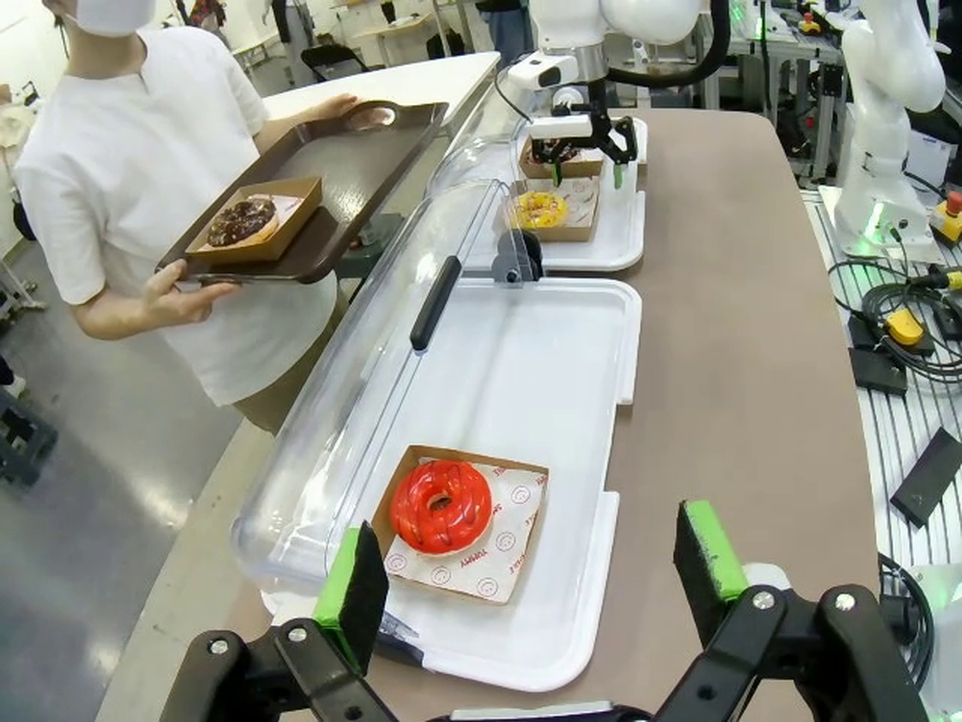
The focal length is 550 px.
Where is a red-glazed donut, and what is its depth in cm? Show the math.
Pixel: (442, 500)
Edge pixels: (391, 507), (490, 507)
Span in pixels = 490 - 391 = 99 px
True span ≈ 8.9 cm
Depth = focal length × true span / span in pixels = 550 × 8.9 / 99 = 49.4 cm
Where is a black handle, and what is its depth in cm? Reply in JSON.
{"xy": [439, 294], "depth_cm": 40.4}
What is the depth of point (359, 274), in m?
1.794
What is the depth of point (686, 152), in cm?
85.2
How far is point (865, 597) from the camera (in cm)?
7.8
